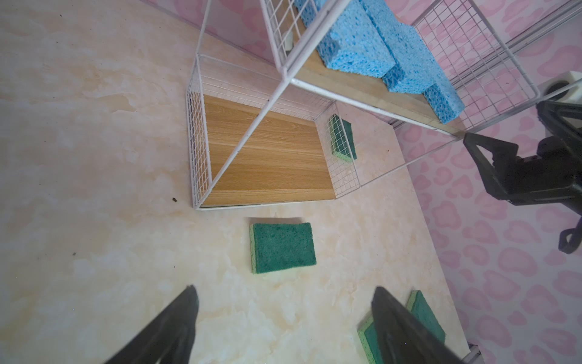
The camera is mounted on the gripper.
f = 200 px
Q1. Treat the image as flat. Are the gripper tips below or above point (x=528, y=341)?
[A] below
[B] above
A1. B

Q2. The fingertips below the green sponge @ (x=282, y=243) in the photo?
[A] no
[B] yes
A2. B

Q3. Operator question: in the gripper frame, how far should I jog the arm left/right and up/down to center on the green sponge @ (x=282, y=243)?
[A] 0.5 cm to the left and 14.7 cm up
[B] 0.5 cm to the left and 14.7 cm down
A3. B

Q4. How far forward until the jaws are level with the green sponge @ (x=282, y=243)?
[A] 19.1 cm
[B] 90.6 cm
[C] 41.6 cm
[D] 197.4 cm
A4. A

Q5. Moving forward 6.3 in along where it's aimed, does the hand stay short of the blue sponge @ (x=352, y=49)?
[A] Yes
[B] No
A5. B

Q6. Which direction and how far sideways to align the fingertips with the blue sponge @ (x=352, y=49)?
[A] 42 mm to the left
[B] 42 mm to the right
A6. B

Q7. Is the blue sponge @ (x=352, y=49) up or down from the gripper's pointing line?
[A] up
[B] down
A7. A

